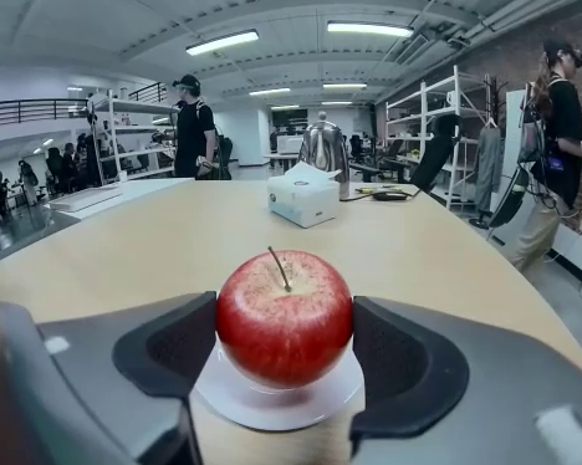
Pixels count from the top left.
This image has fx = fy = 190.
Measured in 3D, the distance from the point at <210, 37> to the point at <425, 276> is 376.1 centimetres.
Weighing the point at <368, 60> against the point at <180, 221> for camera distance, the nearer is the point at <180, 221>.
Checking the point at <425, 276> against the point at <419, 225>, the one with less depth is the point at <425, 276>.
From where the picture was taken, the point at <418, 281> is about 20.2 centimetres away.
